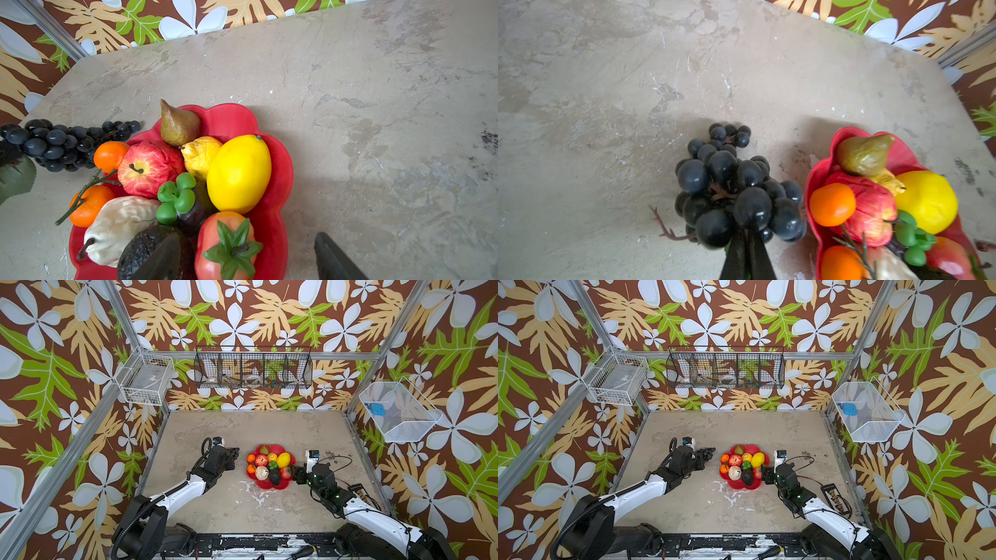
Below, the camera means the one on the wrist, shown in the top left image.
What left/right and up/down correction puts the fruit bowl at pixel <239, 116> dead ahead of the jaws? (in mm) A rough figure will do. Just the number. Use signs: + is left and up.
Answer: 5, 1
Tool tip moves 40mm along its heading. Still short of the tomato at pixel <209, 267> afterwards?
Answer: no
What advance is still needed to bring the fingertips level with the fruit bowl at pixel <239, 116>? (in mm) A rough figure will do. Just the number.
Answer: 170
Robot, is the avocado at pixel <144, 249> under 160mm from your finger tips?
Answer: yes
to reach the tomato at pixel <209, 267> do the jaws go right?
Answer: no
